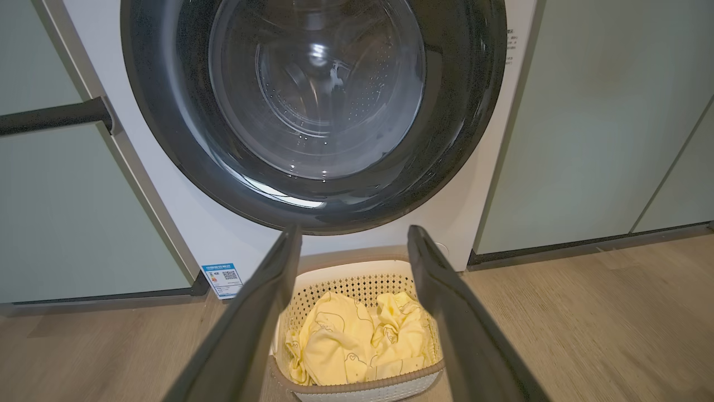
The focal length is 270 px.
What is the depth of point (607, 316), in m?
0.569
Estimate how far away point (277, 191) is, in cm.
44.1
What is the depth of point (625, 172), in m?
0.532
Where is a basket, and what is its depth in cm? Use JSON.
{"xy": [362, 385], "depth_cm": 36.6}
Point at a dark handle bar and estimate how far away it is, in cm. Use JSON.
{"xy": [56, 114], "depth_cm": 36.6}
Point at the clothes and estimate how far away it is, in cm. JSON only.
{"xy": [357, 341], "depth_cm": 47.3}
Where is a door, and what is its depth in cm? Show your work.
Position in the image: (168, 140)
Endpoints: (144, 117), (490, 117)
Size in pixels = 490 - 144 = 346 px
Physical size ≈ 46.4 cm
Distance = focal length · physical size / size in pixels = 270 · 46.4 / 346 = 36.2 cm
